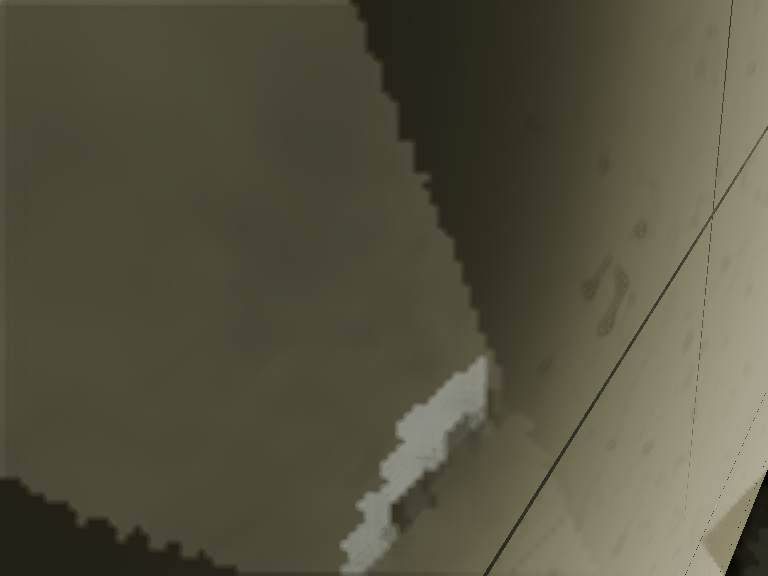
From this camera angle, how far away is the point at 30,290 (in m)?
0.070

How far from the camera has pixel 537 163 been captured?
155 millimetres

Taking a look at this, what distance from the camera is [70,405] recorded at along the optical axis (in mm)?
77

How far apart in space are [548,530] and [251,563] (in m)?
0.185

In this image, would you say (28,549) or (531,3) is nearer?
(28,549)

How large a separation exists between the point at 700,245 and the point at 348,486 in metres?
0.285

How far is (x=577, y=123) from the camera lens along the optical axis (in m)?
0.166

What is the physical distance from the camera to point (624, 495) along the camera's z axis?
1.125ft

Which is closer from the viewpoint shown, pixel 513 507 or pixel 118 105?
pixel 118 105

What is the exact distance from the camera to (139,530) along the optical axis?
9.1 centimetres

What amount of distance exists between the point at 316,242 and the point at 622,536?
1.238 ft

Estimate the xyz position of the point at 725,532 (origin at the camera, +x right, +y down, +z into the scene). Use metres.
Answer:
(0.692, 0.496, 1.040)

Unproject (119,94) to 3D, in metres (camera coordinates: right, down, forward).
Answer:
(-0.037, -0.027, 0.071)

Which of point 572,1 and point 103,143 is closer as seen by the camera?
point 103,143

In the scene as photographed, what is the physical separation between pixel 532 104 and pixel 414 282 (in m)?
0.063

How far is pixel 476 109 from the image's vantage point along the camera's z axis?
12.7 cm

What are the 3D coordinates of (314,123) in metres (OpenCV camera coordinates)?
(-0.013, -0.030, 0.095)

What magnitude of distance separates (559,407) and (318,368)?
14.3cm

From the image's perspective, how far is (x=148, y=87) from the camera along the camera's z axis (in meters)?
0.074

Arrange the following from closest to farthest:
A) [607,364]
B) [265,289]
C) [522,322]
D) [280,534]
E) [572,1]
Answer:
[265,289] → [280,534] → [572,1] → [522,322] → [607,364]

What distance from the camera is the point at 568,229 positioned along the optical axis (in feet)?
0.594

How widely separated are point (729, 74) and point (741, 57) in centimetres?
1.8

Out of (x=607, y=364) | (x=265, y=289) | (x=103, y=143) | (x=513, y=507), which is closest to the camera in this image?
(x=103, y=143)
